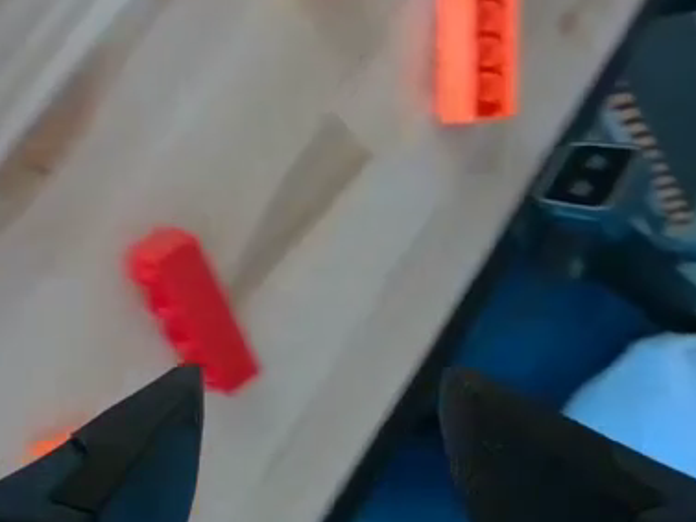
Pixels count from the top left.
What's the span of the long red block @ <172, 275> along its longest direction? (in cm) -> ~7.0 cm.
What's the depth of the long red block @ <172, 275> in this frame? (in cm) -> ~22.4 cm.
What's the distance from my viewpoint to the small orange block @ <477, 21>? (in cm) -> ~28.0 cm.
